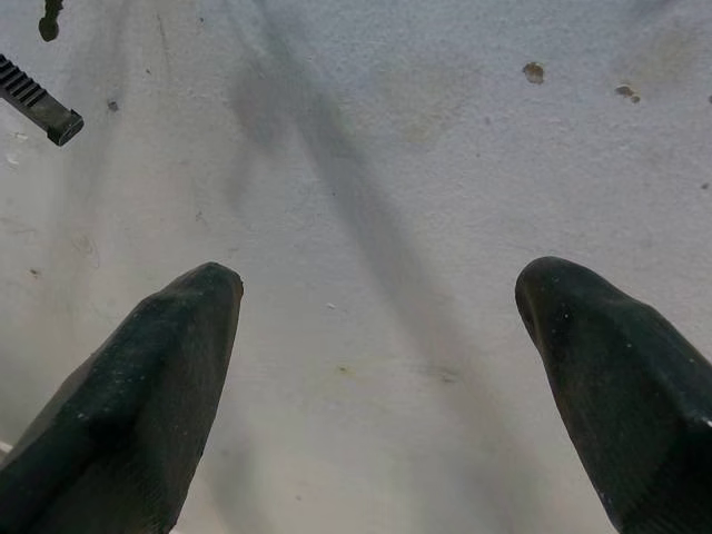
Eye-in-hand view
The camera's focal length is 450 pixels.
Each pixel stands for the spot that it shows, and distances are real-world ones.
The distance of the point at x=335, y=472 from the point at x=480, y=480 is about 6 inches.
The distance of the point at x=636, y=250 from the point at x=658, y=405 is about 7 inches.
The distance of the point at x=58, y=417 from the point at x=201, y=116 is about 10 inches.
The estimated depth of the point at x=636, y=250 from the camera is 8 inches.
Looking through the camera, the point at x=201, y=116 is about 11 inches away.
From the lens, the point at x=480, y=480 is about 14 inches away.
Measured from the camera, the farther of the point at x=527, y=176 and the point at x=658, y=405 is the point at x=527, y=176.
